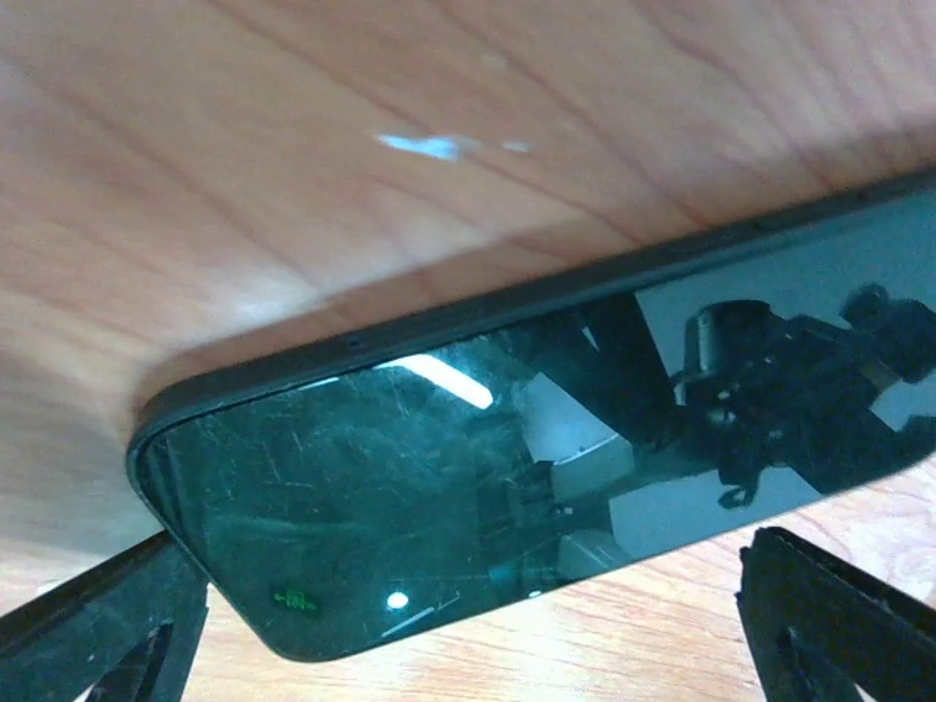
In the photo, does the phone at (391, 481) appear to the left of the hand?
Yes
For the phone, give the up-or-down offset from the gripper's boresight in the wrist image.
Up: 1.7 centimetres
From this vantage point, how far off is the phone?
Approximately 8.7 centimetres
